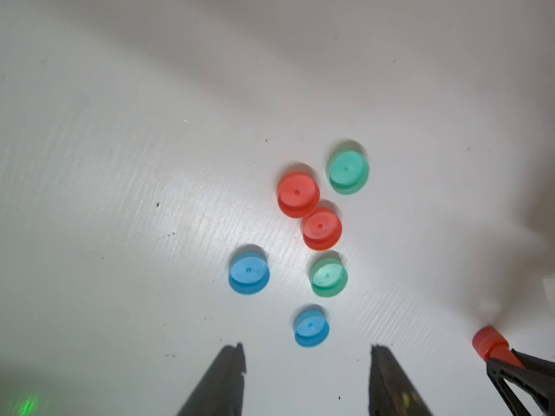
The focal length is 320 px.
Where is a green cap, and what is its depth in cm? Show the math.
Position in the image: (347, 171)
Edges: (333, 190), (360, 152)
Span in the image = sqrt((360 - 333)**2 + (190 - 152)**2) = 47 px
True span ~ 2.8 cm
Distance from the camera = focal length * true span / span in the image = 320 * 2.8 / 47 = 19.1 cm
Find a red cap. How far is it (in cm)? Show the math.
Position in the image: (298, 192)
Edges: (298, 171), (298, 218)
Span in the image = 218 - 171 = 47 px
True span ~ 2.8 cm
Distance from the camera = focal length * true span / span in the image = 320 * 2.8 / 47 = 19.1 cm
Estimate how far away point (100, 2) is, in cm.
14.5
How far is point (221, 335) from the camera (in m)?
0.222
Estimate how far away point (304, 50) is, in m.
0.172
